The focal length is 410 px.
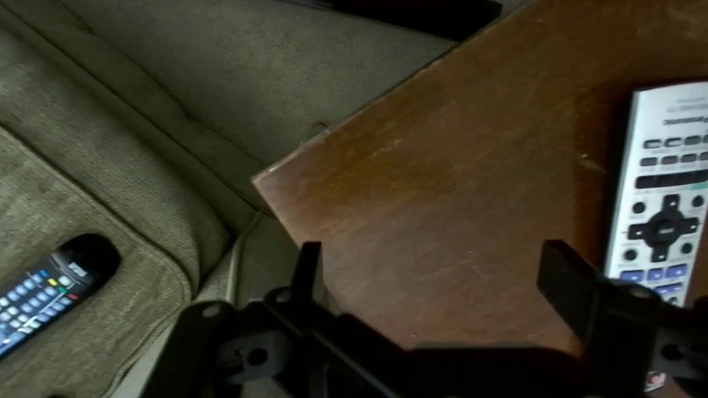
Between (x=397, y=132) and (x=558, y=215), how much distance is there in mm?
110

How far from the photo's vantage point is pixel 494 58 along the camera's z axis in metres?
0.213

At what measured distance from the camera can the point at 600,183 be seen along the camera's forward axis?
23.8 centimetres

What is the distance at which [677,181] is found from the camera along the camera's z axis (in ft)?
0.695

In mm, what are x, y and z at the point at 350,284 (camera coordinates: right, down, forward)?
(-3, 49, 240)

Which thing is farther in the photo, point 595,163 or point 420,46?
point 420,46

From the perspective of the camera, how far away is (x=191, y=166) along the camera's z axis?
544 mm

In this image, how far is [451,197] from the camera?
23.1 cm

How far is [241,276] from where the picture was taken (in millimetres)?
400

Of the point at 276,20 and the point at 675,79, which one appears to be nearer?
the point at 675,79

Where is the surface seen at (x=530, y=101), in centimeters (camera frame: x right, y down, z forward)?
(9.5, -5.5, 22.1)

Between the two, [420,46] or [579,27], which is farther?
[420,46]

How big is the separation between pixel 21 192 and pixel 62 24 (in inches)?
16.07

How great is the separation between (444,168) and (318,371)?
0.509ft

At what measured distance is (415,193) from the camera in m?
0.228

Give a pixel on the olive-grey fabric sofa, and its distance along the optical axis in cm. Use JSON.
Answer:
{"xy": [50, 182], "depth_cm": 35.1}

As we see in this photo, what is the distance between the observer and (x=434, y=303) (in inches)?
9.78

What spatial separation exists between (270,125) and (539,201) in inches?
25.23
